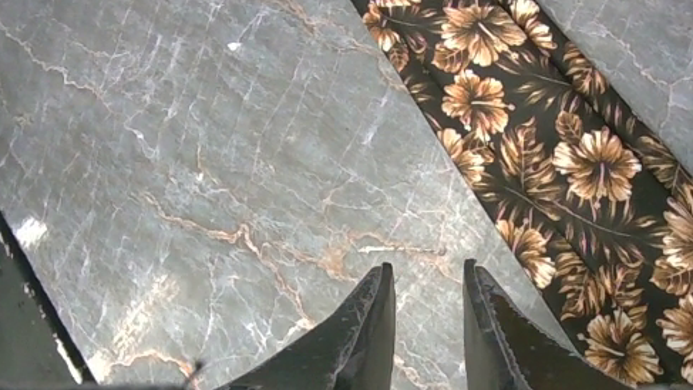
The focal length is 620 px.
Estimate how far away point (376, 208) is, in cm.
23.2
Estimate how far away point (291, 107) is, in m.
0.251
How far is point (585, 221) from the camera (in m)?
0.191
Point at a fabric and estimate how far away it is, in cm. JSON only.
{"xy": [678, 306], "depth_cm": 18.1}
